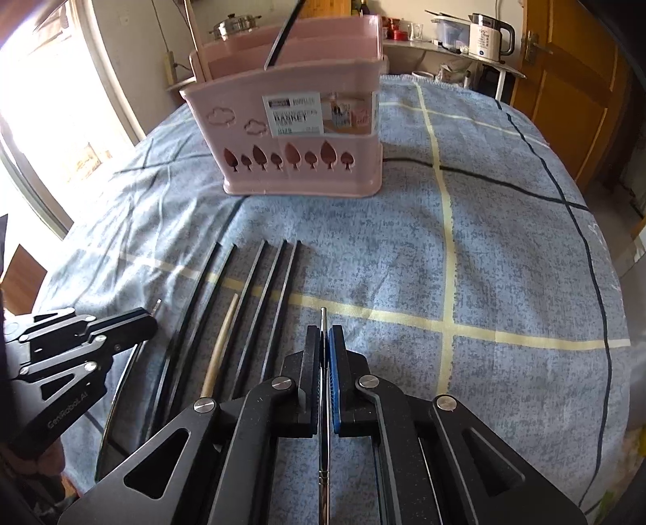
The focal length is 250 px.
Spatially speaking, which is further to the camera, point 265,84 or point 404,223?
point 404,223

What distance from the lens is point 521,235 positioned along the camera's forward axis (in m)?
0.149

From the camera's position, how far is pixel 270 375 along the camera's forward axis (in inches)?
5.02

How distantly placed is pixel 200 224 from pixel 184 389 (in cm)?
13.4

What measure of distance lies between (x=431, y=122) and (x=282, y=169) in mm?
211

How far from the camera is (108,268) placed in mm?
189

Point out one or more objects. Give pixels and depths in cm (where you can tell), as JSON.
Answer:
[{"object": "pink basket", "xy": [303, 134], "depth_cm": 15.5}, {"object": "kettle", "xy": [488, 36]}, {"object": "black chopsticks", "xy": [268, 285], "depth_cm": 15.5}, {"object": "bright window", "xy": [49, 101]}, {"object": "wooden door", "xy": [573, 80]}, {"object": "cloth-covered table", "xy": [505, 242], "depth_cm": 14.7}]

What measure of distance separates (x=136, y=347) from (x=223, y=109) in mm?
186

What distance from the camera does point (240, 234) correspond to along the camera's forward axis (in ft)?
0.594

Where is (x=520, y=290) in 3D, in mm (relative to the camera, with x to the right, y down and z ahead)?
(134, 13, 127)

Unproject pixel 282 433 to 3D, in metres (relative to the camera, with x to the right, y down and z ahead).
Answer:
(-0.012, 0.051, 0.065)

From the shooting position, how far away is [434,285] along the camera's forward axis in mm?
141

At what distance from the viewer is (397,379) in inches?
4.58

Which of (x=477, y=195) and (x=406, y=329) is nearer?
(x=406, y=329)

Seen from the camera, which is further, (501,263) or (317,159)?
(317,159)

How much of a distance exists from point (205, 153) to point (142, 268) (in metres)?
0.168

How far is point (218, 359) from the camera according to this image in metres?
0.133

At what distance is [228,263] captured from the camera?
169mm
